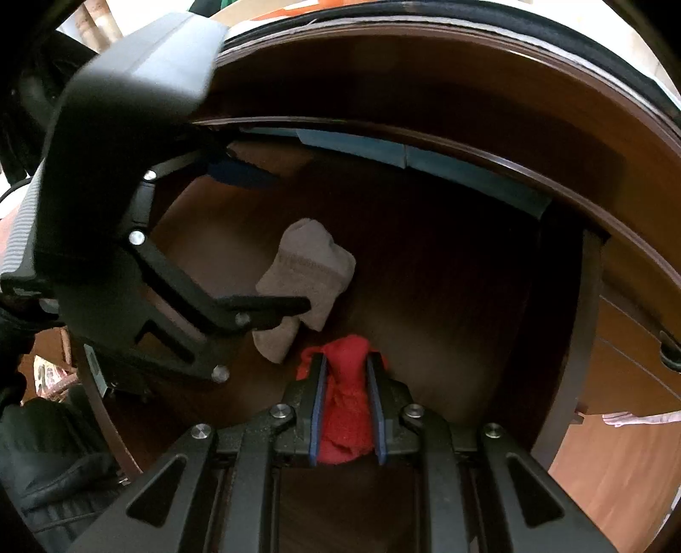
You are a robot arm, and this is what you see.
What's the camera depth reading for pixel 281,426? Measure in centimetres. Reply in plain English. Answer: That's 6.9 cm.
What's the camera depth reading for pixel 310,503? Measure in centimetres. Reply in plain English. Answer: That's 13.2 cm.
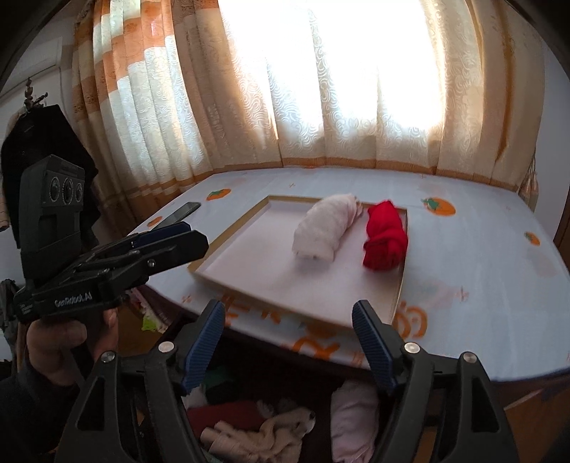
What's the camera depth reading for pixel 200,349? Measure in centimetres. Reply in plain English. Answer: That's 7.7 cm.
What's the camera depth reading for pixel 216,130? Measure in centimetres. Reply in plain English. Answer: That's 64.8 cm.
